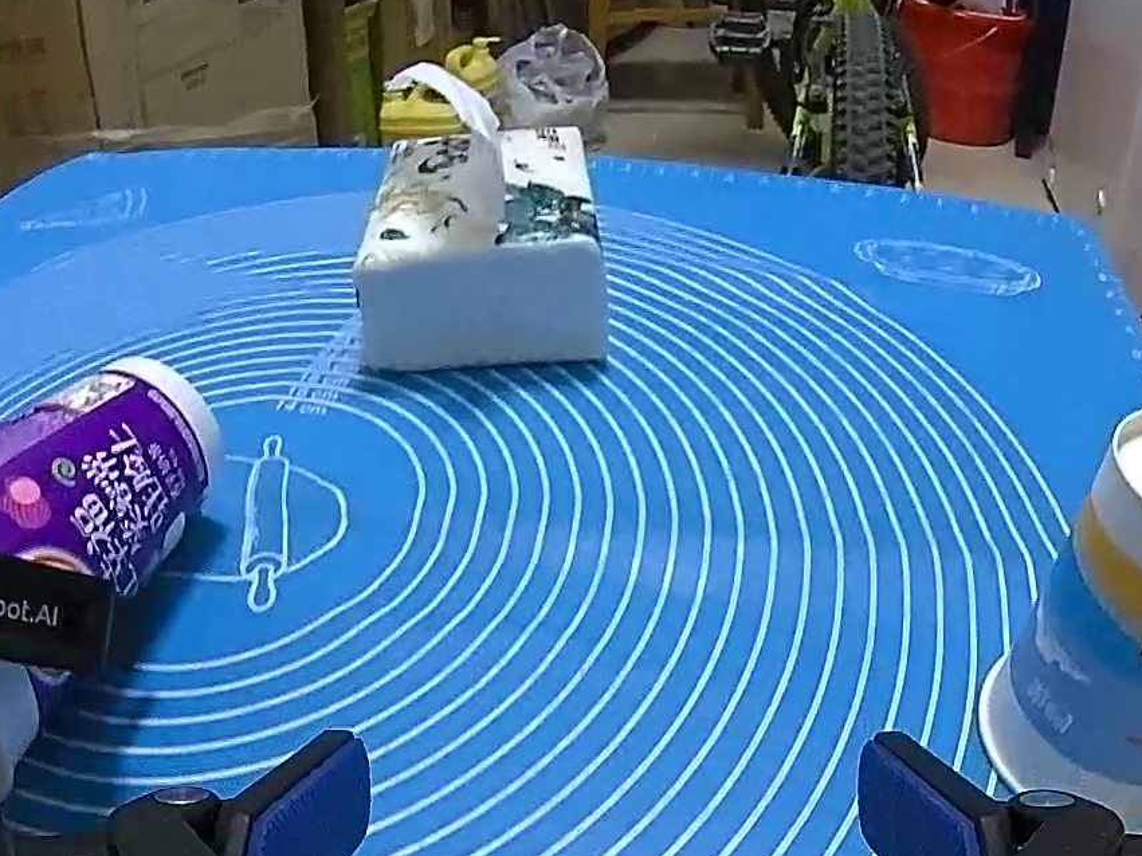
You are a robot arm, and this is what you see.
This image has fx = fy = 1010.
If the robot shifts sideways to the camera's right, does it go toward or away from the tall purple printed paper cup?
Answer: Away from.
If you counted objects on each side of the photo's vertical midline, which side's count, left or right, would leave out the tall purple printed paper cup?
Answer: Right.
